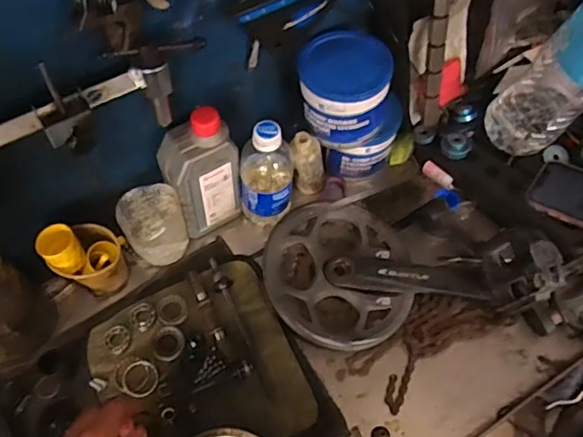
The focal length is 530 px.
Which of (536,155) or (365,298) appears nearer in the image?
(365,298)

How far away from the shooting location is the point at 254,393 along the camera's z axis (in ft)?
1.863

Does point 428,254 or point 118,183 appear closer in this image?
point 118,183

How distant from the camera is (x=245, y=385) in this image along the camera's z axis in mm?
572

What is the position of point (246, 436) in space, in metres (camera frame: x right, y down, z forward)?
(-0.044, 0.213, 0.520)

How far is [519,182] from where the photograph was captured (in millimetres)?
667

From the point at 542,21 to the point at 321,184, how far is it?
0.409 m

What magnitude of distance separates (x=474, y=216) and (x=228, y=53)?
0.377 meters

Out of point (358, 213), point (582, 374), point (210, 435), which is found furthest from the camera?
point (582, 374)

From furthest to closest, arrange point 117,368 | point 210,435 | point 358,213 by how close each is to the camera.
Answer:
point 358,213 → point 117,368 → point 210,435

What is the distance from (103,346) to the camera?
59.9cm

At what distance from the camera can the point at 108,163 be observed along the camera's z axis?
1.969ft

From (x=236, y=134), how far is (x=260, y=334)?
24.0cm

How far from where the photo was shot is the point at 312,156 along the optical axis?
645 millimetres

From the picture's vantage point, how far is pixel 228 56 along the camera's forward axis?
57.1 cm

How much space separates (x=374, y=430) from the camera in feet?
1.829

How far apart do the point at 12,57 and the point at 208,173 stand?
22.9cm

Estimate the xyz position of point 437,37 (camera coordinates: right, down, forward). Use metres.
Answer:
(0.164, -0.205, 0.614)

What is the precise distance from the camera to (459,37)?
70.2 centimetres

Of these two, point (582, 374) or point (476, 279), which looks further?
point (582, 374)

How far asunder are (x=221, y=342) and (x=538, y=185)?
0.419m

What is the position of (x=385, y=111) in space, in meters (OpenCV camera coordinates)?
(0.115, -0.132, 0.663)

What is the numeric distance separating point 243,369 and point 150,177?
250 millimetres
